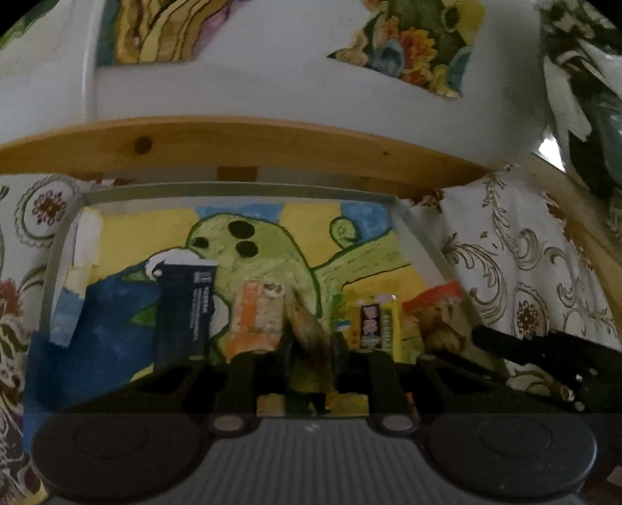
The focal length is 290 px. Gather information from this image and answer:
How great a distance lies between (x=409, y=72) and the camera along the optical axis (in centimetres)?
33.7

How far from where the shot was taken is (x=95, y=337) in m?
0.155

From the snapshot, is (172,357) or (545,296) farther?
(545,296)

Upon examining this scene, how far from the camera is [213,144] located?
26.9 cm

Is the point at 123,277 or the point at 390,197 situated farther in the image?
the point at 390,197

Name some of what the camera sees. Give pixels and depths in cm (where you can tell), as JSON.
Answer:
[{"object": "brown snack packet", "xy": [309, 326]}, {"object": "grey tray", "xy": [233, 190], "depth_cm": 26.2}]

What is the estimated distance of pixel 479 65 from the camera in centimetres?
34.3

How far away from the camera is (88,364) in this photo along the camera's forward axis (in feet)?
0.462

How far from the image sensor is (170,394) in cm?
7.1

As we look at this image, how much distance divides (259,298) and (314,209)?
0.149m

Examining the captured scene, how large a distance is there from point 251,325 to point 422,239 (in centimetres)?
22.3

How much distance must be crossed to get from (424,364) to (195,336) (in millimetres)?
152

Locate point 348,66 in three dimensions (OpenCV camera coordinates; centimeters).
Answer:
(4.7, -27.2, 31.4)

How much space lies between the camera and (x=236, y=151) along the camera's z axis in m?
0.283

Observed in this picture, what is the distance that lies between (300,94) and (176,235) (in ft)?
0.789

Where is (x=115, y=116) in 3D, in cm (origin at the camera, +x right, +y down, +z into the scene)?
(-24.5, -18.9, 25.5)

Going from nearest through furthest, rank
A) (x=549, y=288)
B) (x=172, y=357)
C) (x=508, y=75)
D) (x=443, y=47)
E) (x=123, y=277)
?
(x=172, y=357), (x=123, y=277), (x=549, y=288), (x=443, y=47), (x=508, y=75)

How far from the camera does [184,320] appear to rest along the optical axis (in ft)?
0.621
